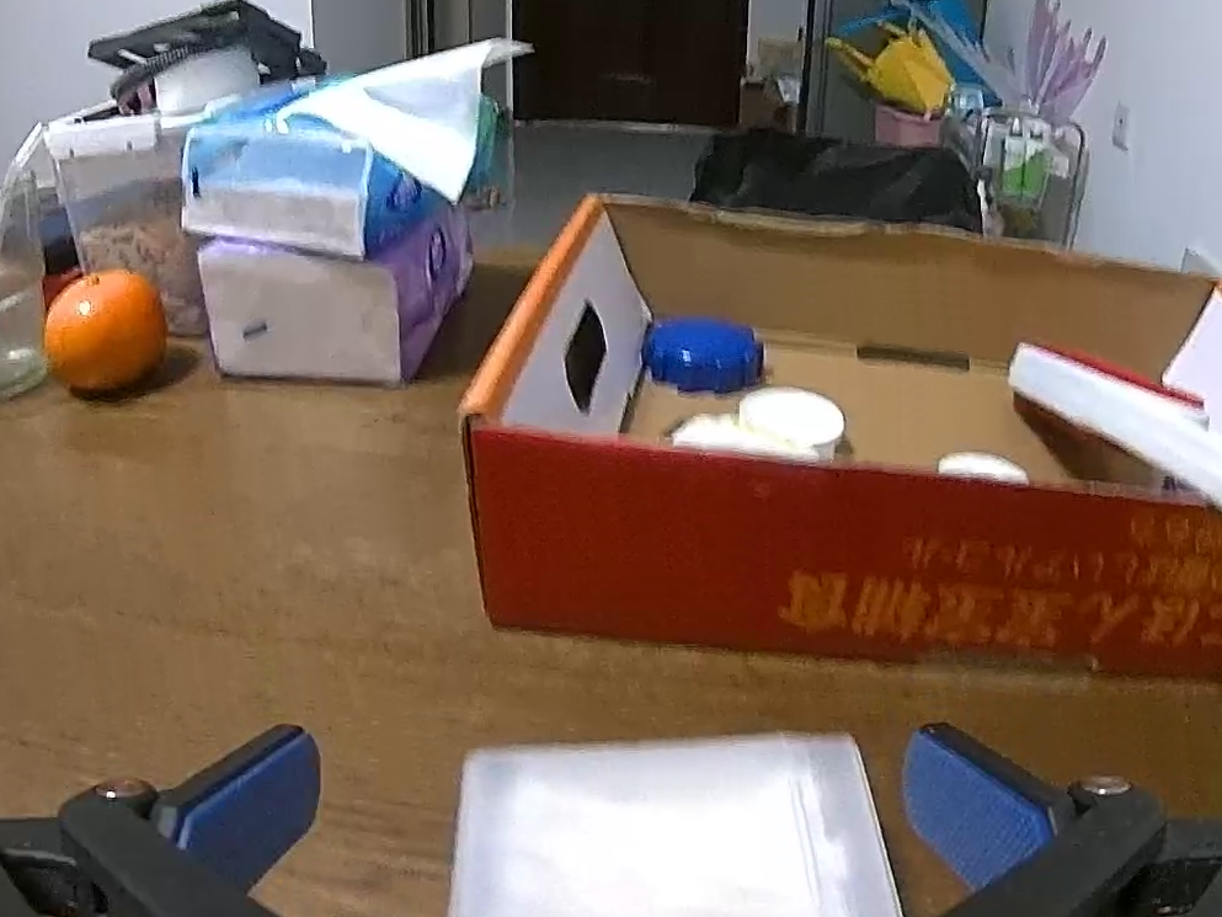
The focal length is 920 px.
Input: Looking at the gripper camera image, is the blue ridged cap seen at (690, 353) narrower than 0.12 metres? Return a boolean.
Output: True
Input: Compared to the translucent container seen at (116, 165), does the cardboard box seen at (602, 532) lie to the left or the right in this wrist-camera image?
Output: Right.
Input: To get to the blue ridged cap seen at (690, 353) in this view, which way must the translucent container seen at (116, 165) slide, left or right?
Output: Right.
